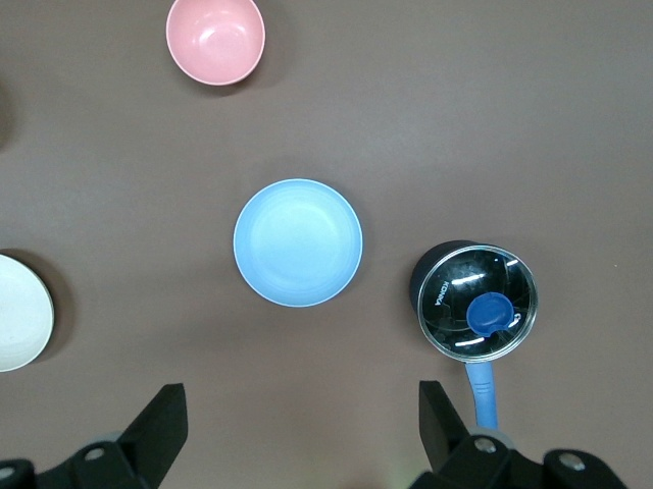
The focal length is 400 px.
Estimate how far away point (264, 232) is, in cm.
61.8
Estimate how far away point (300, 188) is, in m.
0.61
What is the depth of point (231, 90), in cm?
60.1
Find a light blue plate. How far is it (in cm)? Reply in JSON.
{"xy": [298, 243], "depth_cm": 62.2}
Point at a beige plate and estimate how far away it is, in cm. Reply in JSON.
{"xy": [20, 311], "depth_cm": 62.3}
